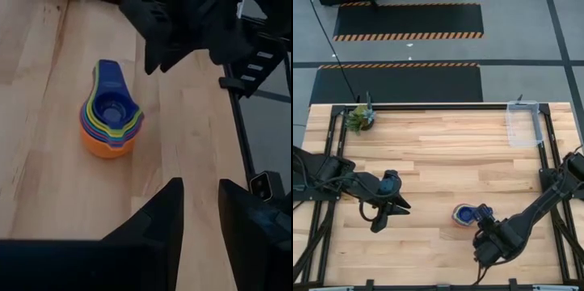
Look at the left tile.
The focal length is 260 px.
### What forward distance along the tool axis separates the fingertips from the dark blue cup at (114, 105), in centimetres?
Approximately 25.7 centimetres

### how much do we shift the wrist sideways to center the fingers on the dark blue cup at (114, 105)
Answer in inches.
Left: 4.1 inches

